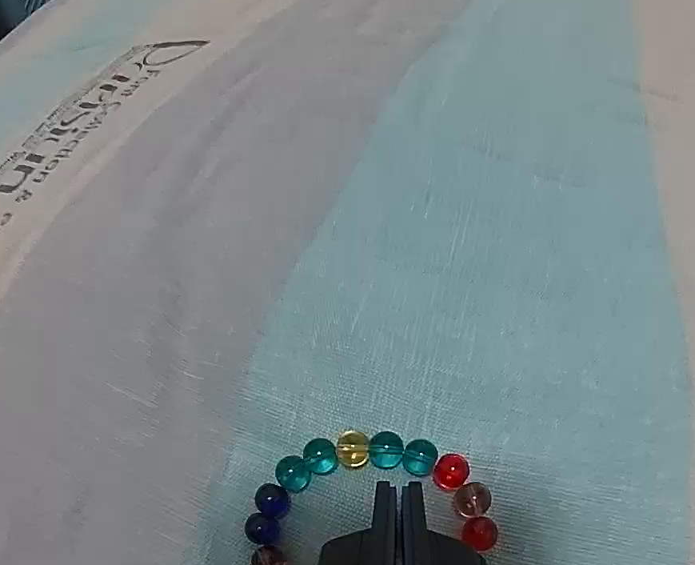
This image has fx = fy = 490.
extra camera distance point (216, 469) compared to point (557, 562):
1 inch.
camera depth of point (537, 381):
6 inches.
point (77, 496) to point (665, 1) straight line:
25 inches.
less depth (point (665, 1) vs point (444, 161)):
Point (444, 161).
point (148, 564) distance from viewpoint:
5 inches.
